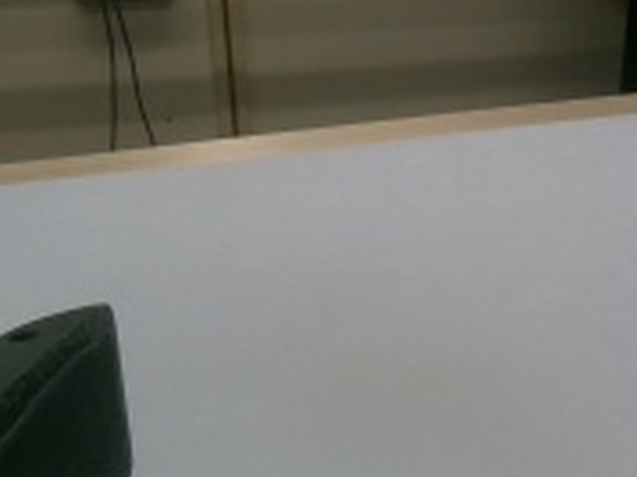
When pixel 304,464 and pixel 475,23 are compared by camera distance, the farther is pixel 475,23.
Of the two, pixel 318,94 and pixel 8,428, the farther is pixel 318,94.
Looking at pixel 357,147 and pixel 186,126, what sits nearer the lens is pixel 357,147.
